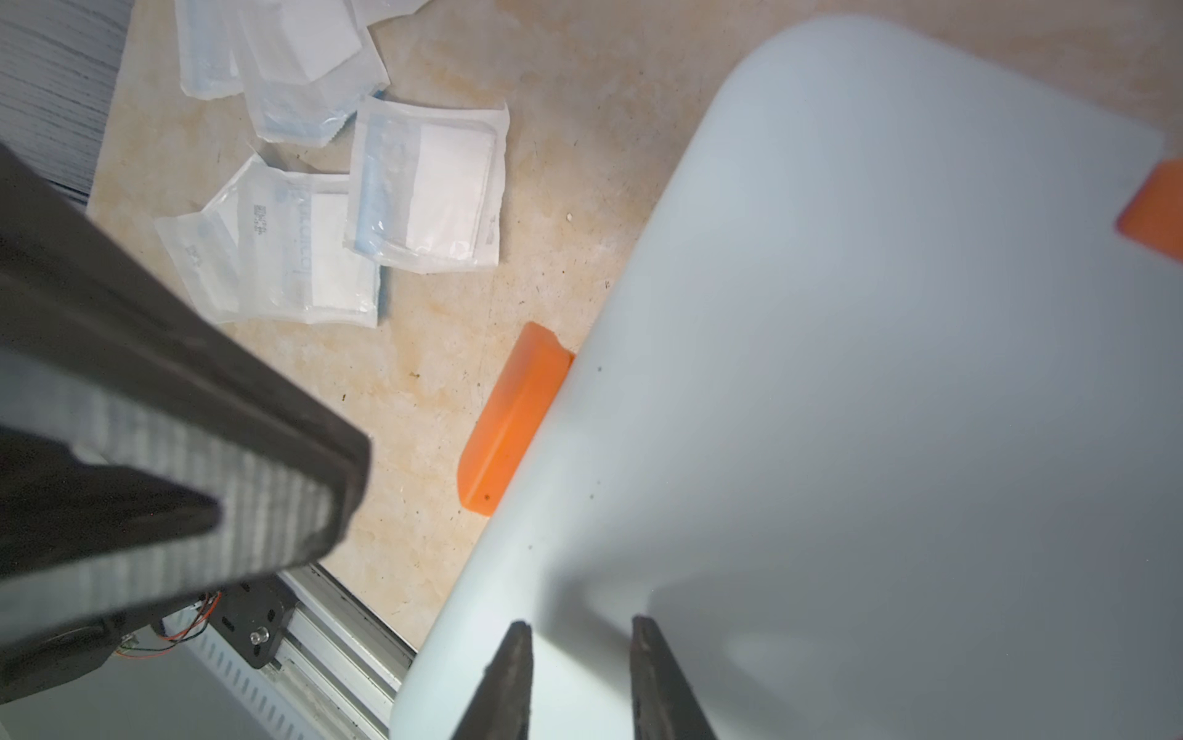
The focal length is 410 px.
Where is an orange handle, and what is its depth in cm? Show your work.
Pixel: (527, 386)
Endpoints: (466, 508), (553, 333)
Size in the image = sqrt((553 - 466)^2 + (508 - 333)^2) = 195 px
True size: about 4.7 cm
Distance from the camera = focal length * true size / size in the image = 410 * 4.7 / 195 = 9.9 cm
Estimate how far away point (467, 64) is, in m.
0.265
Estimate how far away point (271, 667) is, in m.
0.349
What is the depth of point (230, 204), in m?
0.322
